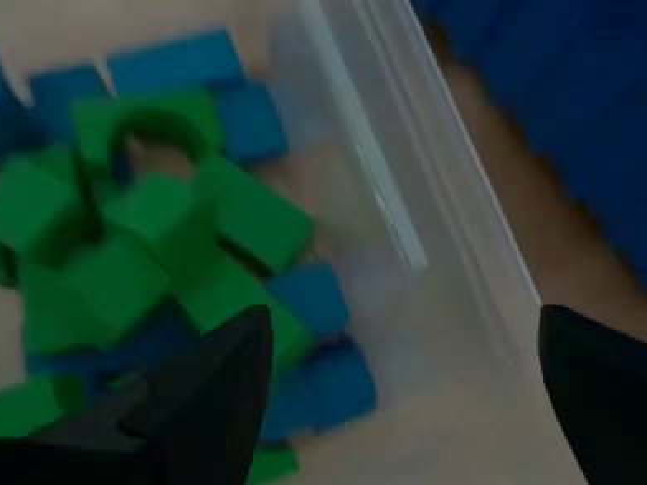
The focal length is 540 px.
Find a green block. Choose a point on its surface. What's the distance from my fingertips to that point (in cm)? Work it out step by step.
Where the fingertips would meet: at (411, 329), depth ≈ 11.0 cm
Green block: at (264, 225), depth ≈ 23.5 cm
Ahead = object depth − fingertip depth = 23.5 − 11.0 = 12.5 cm
Right of the fingertips ≈ -5.3 cm
Down from the fingertips ≈ -2.4 cm
Straight-line distance = √(ahead² + right² + down²) = √(12.5² + (-5.3)² + (-2.4)²) = 13.8 cm
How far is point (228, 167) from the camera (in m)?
0.239
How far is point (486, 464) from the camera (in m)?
0.257
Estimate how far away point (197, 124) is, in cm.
24.1
